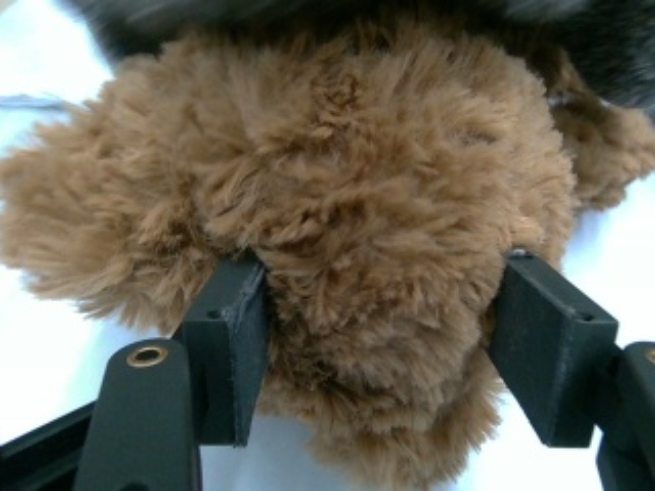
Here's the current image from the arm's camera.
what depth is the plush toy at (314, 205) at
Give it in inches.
3.3
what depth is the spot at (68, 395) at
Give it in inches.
7.1
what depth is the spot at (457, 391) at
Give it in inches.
3.8
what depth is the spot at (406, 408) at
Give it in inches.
3.7
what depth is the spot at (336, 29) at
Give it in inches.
3.6
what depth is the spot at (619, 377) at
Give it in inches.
2.5
